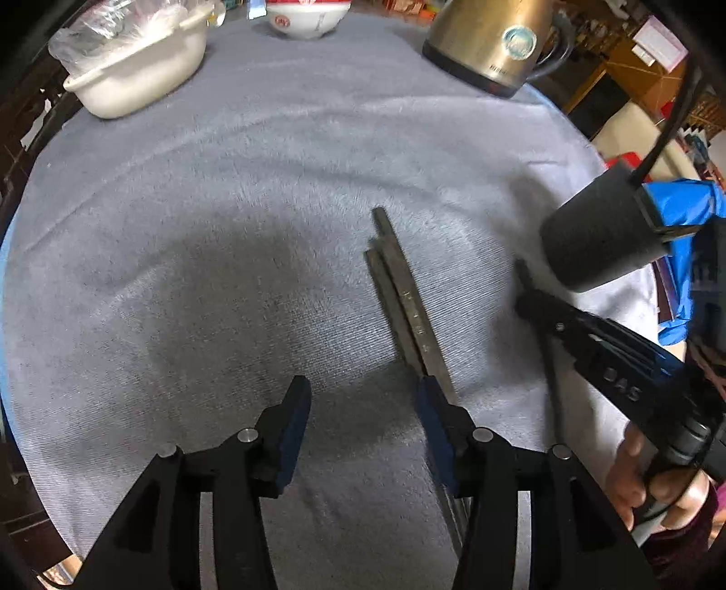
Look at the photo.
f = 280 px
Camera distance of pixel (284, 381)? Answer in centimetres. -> Around 12.4 cm.
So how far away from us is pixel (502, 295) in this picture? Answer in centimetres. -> Roughly 16.1 cm from the viewpoint.
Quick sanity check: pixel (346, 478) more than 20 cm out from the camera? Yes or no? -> No
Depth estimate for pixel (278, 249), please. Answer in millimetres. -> Looks like 140 mm.
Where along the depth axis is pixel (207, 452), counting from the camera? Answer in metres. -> Estimated at 0.073 m.
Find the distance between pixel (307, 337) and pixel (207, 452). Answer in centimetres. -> Approximately 7.2 cm.
